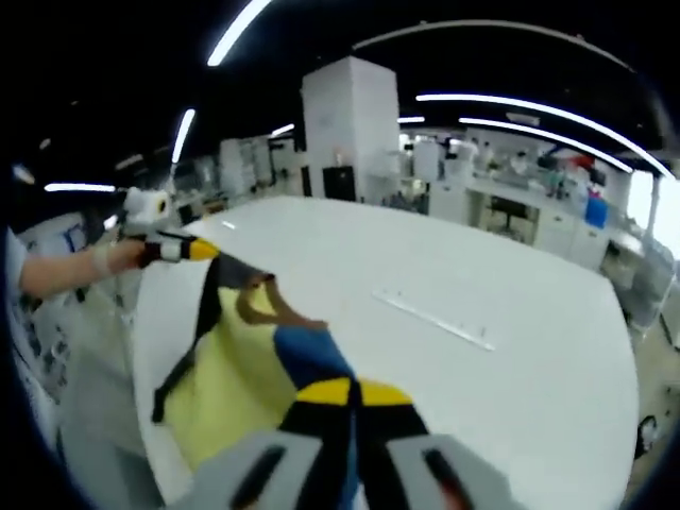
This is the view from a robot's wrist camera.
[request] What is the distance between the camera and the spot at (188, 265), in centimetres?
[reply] The spot at (188, 265) sits about 70.9 centimetres away.
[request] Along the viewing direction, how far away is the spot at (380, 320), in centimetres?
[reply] 42.3 centimetres.
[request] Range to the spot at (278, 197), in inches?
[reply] Looks like 66.4 inches.
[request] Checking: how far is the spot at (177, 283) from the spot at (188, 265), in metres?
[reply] Looks like 0.140 metres.
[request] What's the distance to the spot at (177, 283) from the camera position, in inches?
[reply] That's 23.4 inches.
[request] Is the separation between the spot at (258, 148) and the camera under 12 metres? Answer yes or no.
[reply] yes
